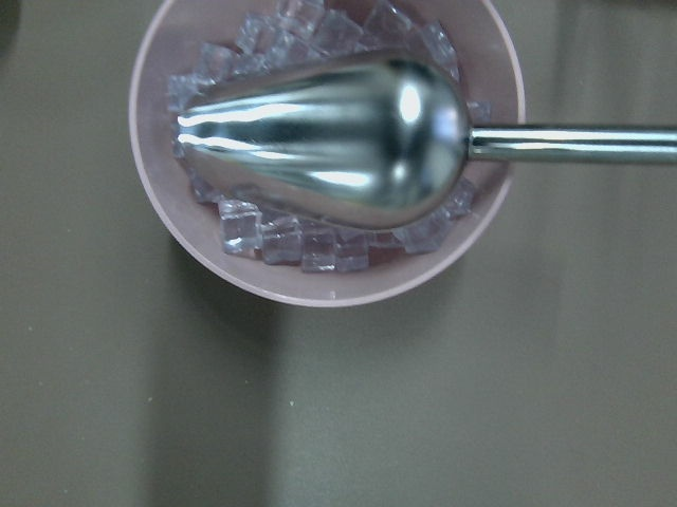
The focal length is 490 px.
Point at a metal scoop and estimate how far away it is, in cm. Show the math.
Pixel: (361, 142)
Edge pixels: (408, 55), (442, 200)
Span in the image = sqrt((442 - 408)^2 + (200 - 55)^2) = 149 px
Actual span ≈ 7.2 cm
Depth = focal length * actual span / span in the image = 490 * 7.2 / 149 = 23.7 cm
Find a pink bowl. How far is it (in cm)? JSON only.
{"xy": [184, 23], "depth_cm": 26.0}
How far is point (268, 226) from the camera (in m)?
0.284
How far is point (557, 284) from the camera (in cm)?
34.5
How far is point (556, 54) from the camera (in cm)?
34.5
